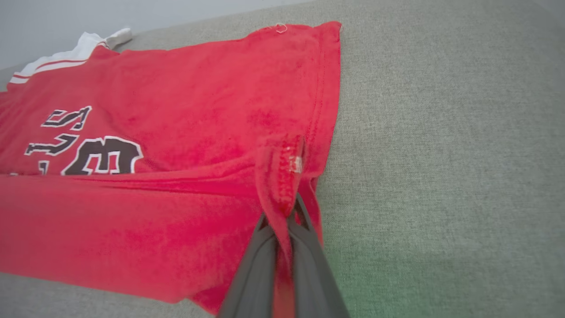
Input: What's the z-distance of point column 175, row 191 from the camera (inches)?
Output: Its depth is about 5.6 in.
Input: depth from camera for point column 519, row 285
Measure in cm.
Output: 11.0 cm from the camera.
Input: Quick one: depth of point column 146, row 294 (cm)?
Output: Approximately 13.0 cm.
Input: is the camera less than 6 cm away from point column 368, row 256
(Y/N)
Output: N
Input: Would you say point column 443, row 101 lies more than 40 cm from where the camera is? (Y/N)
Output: N
